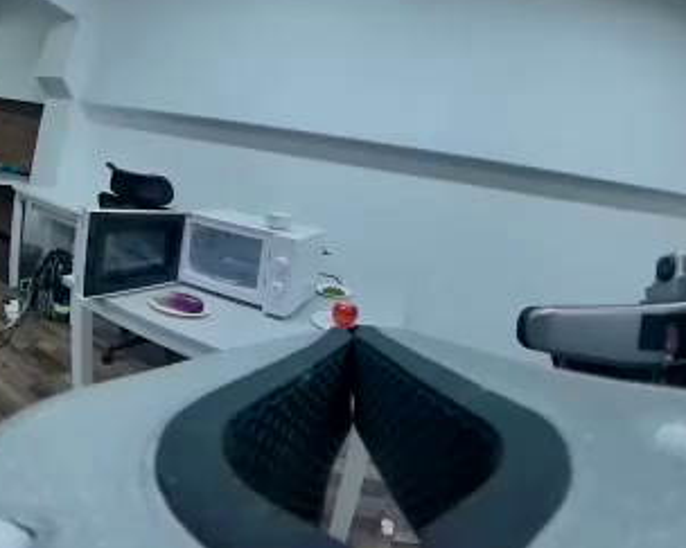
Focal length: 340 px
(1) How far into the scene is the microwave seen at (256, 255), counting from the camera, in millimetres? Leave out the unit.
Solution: 1138
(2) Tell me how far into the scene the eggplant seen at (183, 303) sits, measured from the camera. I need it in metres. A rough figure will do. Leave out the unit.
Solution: 0.98
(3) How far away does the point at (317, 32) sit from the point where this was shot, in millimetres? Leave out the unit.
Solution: 1755
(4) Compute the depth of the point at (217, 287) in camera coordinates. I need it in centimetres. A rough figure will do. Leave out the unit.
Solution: 114
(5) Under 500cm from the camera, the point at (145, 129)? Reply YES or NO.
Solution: YES
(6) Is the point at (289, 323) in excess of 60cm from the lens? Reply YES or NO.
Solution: YES
